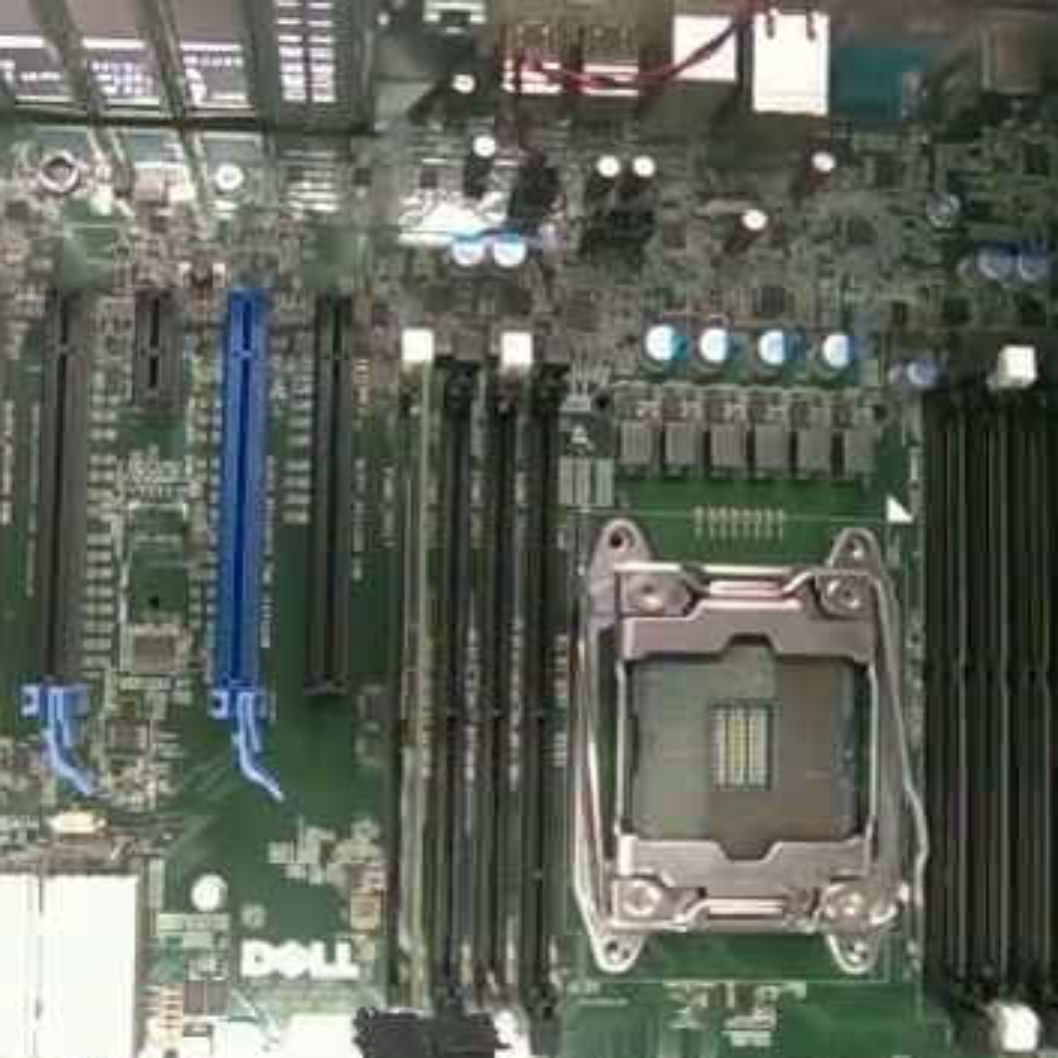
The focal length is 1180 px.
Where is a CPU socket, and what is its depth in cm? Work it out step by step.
Position in the image: (738, 765)
Endpoints: (738, 567), (738, 933)
Size in pixels = 933 - 567 = 366 px
Real size: about 8.4 cm
Distance = focal length * real size / size in pixels = 1180 * 8.4 / 366 = 27.1 cm
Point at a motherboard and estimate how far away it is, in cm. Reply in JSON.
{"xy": [511, 570], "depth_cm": 27.5}
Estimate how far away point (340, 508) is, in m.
0.275
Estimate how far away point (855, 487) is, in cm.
28.0
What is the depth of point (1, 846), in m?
0.269
